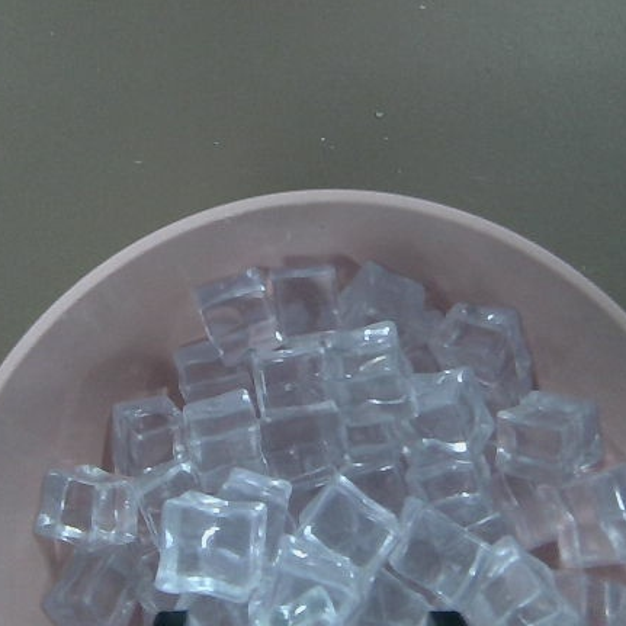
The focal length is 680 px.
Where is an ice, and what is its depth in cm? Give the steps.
Location: (87, 503)
Edges: (41, 497), (135, 515)
Size in pixels = sqrt((135 - 41)^2 + (515 - 497)^2) = 96 px
Actual size: about 2.9 cm
Depth = focal length * actual size / size in pixels = 680 * 2.9 / 96 = 20.5 cm
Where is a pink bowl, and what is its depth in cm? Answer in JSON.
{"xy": [100, 346], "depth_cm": 19.9}
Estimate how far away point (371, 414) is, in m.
0.20
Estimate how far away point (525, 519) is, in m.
0.20
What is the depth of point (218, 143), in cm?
27.5
